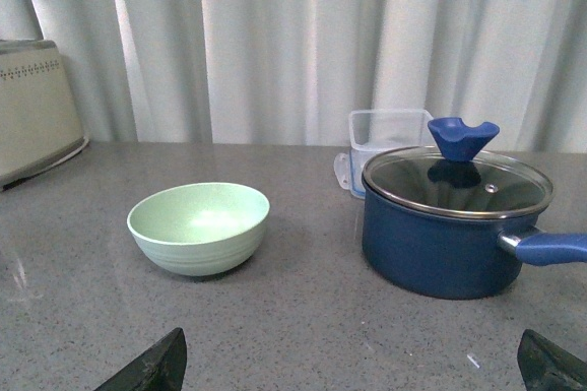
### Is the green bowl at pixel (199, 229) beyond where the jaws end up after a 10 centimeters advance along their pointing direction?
yes

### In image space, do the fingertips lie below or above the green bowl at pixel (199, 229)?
below

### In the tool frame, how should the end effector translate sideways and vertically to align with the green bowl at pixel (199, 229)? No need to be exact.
13 centimeters to the left / 14 centimeters down

